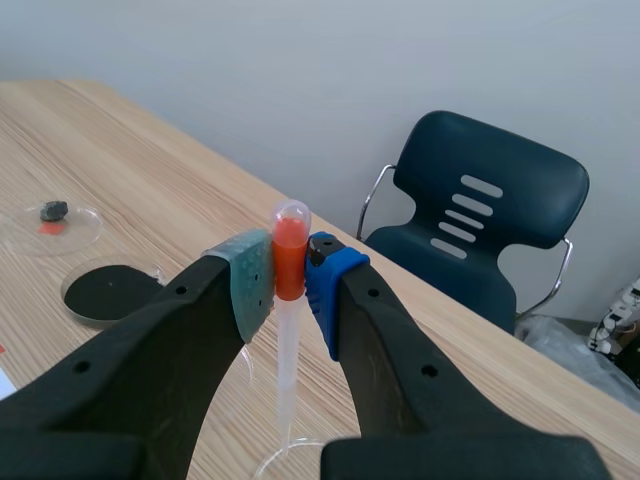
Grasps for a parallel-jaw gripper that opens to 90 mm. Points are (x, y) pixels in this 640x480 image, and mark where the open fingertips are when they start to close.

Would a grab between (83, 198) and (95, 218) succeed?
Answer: No

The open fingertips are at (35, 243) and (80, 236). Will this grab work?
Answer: No

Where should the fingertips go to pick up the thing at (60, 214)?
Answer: [[37, 212], [71, 220]]

